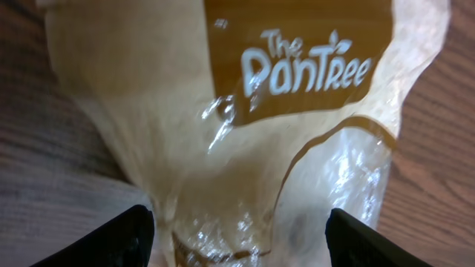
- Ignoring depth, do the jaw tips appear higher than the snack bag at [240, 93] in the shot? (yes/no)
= no
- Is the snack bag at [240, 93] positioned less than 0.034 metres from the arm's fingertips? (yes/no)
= no
